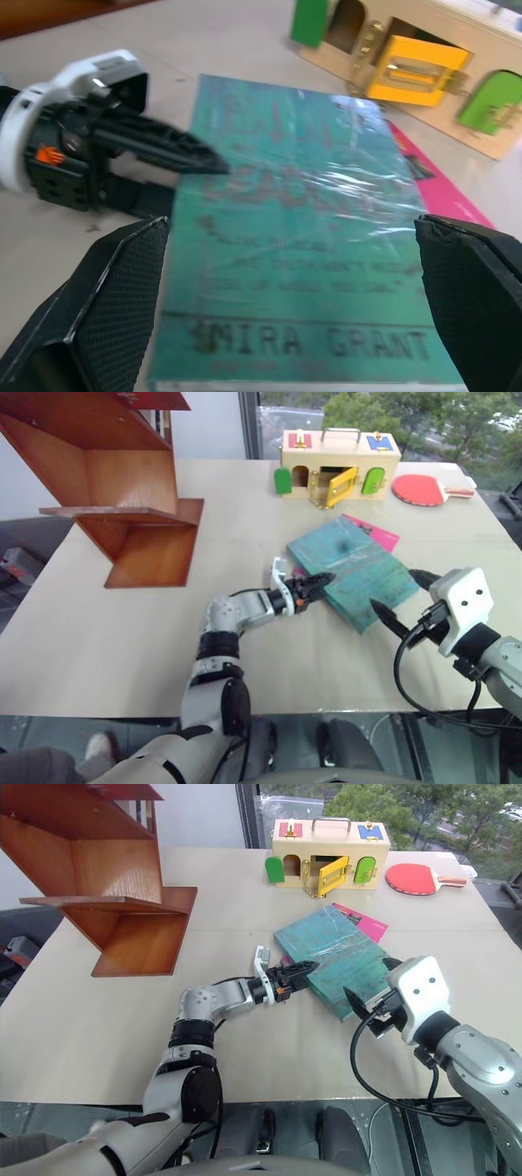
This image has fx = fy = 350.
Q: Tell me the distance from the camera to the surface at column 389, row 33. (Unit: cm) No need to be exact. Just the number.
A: 40
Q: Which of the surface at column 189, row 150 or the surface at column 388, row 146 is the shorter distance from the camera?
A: surface at column 189, row 150
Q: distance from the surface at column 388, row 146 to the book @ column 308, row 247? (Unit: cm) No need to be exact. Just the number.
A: 11
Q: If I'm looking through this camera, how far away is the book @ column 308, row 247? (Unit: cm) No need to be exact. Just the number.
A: 18
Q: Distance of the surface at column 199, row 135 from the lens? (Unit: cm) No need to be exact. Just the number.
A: 21
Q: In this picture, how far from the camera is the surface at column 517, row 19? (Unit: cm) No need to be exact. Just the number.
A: 39
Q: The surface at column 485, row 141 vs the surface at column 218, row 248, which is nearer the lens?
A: surface at column 218, row 248
